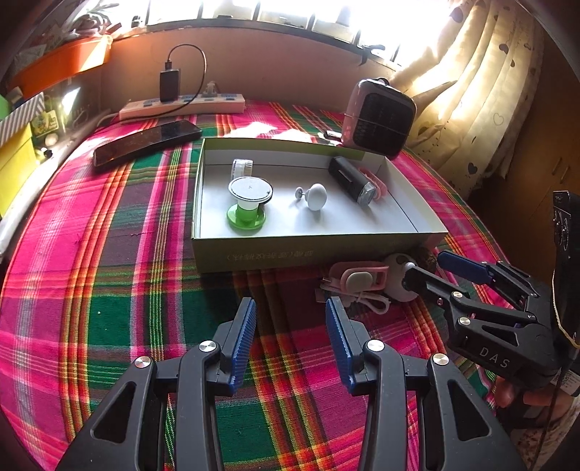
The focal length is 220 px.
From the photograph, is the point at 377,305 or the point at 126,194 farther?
the point at 126,194

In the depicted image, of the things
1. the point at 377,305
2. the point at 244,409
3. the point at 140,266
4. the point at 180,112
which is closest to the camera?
the point at 244,409

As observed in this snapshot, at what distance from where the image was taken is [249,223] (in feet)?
0.59

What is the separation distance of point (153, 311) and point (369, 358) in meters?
0.13

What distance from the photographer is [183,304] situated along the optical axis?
13.2 centimetres

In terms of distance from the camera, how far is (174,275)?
5.63 inches

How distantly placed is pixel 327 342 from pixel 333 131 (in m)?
0.41

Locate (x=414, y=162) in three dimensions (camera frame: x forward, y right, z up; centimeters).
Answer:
(42.9, 28.6, 19.3)

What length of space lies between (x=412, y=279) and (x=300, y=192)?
0.13 metres

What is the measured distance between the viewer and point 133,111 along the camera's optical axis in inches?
11.13

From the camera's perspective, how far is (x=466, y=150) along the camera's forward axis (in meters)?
0.60

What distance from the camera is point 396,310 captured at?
16.4 cm

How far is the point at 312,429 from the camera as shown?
0.322 feet

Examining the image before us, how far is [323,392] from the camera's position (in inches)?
4.50

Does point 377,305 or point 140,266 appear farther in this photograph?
point 377,305

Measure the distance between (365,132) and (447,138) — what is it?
559 millimetres

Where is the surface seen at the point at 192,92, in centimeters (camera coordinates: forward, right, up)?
(42.3, -24.3, 38.6)
